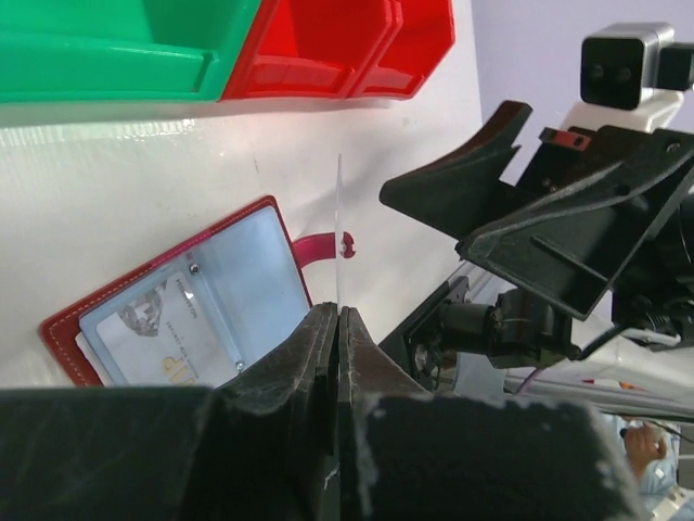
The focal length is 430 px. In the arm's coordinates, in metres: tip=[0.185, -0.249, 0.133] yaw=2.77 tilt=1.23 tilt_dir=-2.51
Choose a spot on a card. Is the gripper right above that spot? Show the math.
Card: at (159, 341)
Spot straight below the gripper: (150, 298)
Error right in the image ≈ 0.006 m
Error up in the image ≈ -0.023 m
Image right, in the arm's axes = (cos(yaw), sin(yaw)) = (cos(2.77), sin(2.77)) = (-0.932, 0.363)
Image up, in the arm's axes = (-sin(yaw), cos(yaw)) = (-0.363, -0.932)
Move = error right × image right + error up × image up = 0.006 × (-0.932, 0.363) + (-0.023) × (-0.363, -0.932) = (0.003, 0.024) m
Goal = tip + move = (0.185, -0.249) + (0.003, 0.024) = (0.188, -0.225) m
Distance to move = √(0.003² + 0.024²) = 0.024 m
Lined up (within 0.02 m)? 0.024 ≥ 0.02, so no
